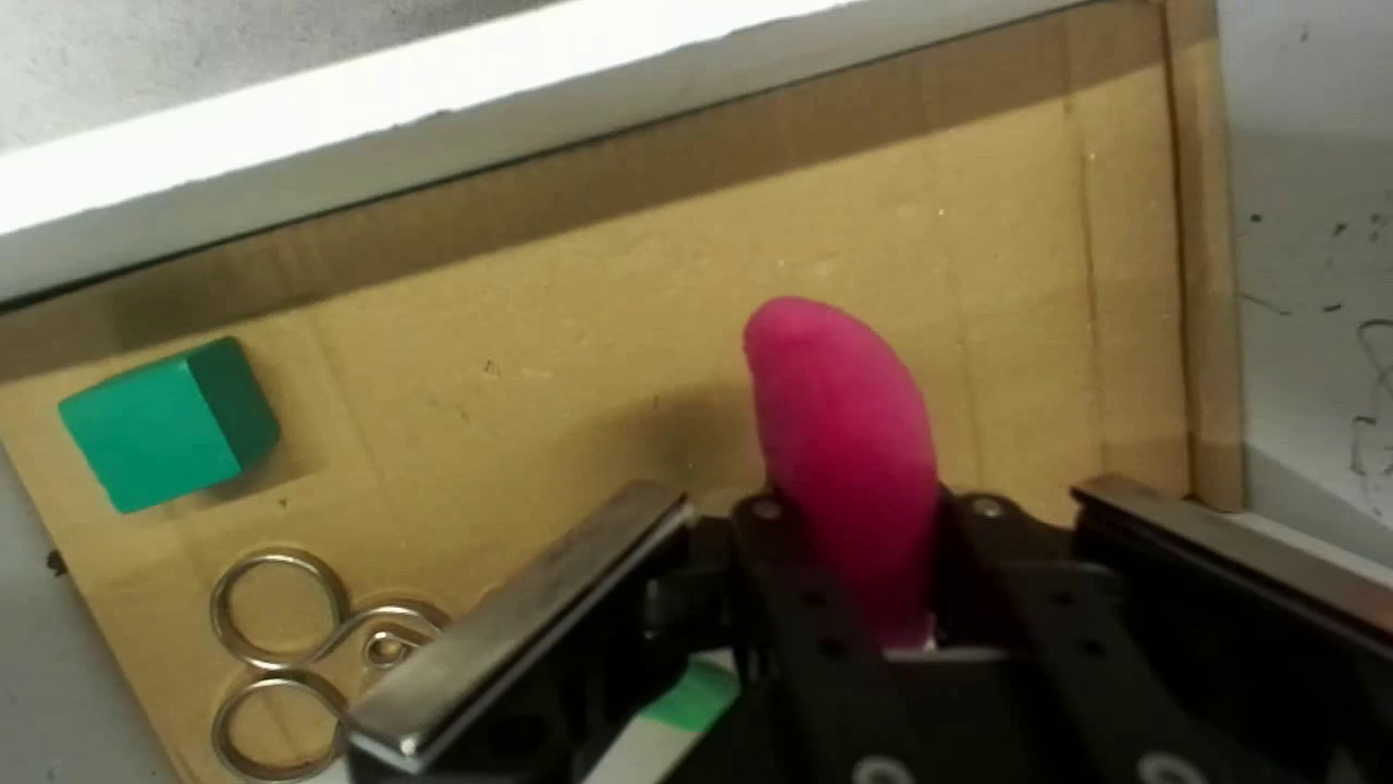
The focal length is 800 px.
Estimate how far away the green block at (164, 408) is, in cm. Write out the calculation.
Physical size ≈ 3.2 cm
Edge pixels: (147, 364), (196, 489)
Apparent size = √((196 - 147)² + (489 - 364)²) = 134 px
Depth = focal length × physical size / apparent size = 800 × 3.2 / 134 = 19.1 cm
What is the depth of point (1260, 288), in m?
0.209
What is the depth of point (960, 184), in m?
0.216
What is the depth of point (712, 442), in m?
0.229
